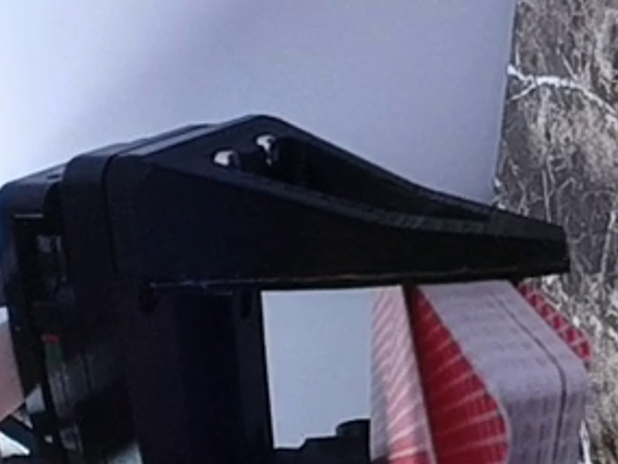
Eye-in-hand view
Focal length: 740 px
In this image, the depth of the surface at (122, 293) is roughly 125 millimetres.
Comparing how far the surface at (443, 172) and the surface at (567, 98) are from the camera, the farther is the surface at (443, 172).
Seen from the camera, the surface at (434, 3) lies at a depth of 510 millimetres.
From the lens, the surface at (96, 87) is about 521 millimetres away.
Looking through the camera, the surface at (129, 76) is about 520 millimetres away.
